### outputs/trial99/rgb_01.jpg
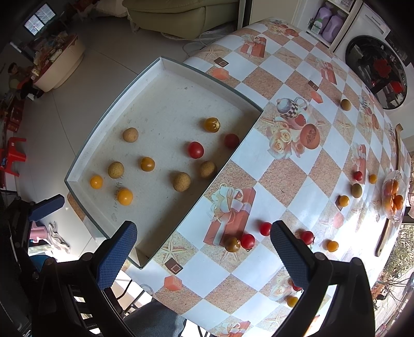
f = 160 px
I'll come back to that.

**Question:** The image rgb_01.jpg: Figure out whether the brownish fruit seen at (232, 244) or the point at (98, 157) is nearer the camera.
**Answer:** The brownish fruit seen at (232, 244).

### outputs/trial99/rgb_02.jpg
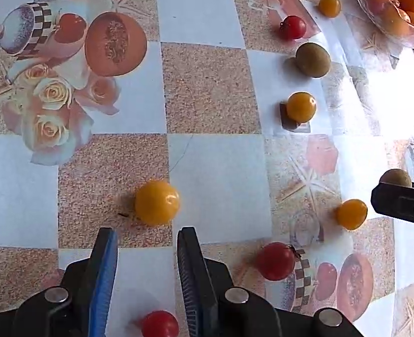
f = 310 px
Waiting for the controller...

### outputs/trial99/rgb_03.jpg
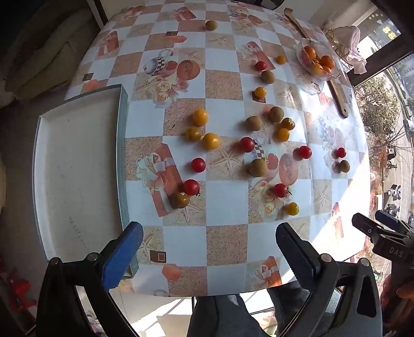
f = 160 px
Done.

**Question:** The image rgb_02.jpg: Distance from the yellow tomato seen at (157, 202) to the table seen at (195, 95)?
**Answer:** 7.7 centimeters.

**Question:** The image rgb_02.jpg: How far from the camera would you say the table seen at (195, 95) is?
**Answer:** 19.6 centimeters.

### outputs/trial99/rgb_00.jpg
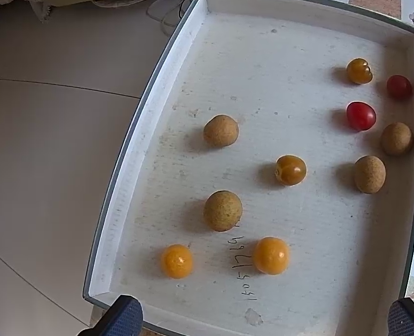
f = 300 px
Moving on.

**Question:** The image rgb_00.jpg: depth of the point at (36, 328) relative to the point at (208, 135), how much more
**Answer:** 63.1 centimeters.

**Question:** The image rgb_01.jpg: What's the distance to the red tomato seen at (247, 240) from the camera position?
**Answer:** 20.4 centimeters.

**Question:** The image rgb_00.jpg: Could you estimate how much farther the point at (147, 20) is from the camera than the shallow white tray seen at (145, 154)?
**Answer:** 90.4 centimeters.

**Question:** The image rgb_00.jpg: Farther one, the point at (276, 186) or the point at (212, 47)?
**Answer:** The point at (212, 47).

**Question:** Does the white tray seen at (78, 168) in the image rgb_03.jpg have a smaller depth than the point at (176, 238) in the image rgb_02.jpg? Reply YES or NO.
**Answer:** NO.

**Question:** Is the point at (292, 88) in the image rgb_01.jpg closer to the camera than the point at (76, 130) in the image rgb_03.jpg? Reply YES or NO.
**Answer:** NO.

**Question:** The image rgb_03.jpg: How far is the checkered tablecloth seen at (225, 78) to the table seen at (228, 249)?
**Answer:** 28.8 centimeters.

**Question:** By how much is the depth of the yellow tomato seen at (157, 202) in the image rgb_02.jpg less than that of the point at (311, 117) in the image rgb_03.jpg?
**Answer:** 10.2 centimeters.

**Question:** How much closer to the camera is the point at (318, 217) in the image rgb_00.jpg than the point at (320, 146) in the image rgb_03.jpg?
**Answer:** 5.7 centimeters.

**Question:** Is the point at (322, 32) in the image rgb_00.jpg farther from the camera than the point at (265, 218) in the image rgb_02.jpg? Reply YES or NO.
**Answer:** YES.

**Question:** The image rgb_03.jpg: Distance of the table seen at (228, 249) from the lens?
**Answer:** 22.8 centimeters.

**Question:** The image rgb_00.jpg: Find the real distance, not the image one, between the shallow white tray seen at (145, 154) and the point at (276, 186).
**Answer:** 11.0 centimeters.

